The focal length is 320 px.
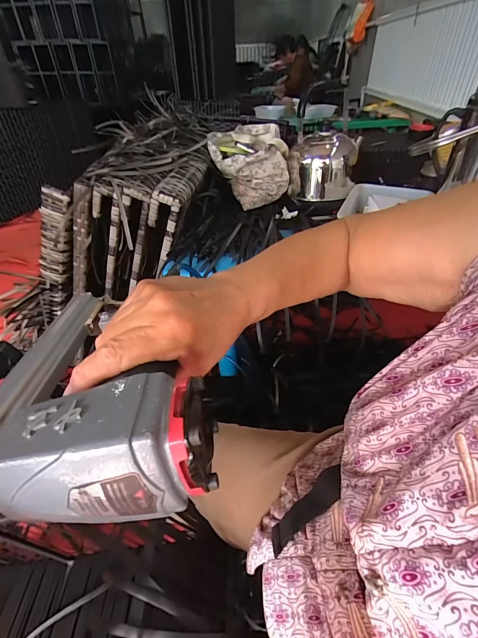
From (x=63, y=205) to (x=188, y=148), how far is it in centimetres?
36.9

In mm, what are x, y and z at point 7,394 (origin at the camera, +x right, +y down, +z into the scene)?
(-158, 52, 220)

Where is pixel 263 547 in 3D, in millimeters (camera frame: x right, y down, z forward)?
(26, 245, 345)

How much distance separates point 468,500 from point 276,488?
0.295m

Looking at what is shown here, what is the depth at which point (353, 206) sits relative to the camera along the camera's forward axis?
0.908m

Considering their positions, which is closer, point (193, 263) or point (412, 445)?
point (412, 445)

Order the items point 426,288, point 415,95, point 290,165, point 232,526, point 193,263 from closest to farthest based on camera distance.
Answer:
point 426,288, point 232,526, point 193,263, point 290,165, point 415,95

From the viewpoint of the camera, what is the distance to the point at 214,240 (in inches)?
32.67

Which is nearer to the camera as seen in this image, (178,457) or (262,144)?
(178,457)

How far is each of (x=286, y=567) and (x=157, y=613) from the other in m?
0.133

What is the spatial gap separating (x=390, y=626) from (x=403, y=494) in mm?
77

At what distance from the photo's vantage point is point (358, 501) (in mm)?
226

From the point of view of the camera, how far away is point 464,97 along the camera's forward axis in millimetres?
1572

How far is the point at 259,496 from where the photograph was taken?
0.419m

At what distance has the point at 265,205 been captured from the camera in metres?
0.953

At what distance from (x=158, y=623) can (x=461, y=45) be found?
2.419 meters

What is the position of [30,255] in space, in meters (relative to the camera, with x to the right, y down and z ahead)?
(-1.186, -0.363, 1.833)

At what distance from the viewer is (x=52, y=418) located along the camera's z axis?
0.531ft

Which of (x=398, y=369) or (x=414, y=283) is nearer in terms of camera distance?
(x=398, y=369)

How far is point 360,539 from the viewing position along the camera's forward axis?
20.3 centimetres

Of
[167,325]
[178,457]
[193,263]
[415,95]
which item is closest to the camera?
[178,457]

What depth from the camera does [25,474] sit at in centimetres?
14.7

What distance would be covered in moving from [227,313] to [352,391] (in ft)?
2.796
